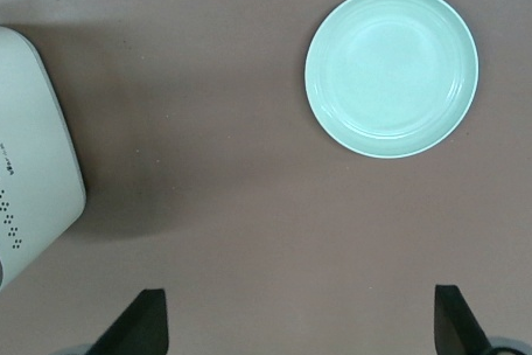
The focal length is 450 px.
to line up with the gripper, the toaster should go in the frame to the right.
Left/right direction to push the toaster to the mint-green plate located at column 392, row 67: right.
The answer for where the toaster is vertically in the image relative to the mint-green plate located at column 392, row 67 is down.
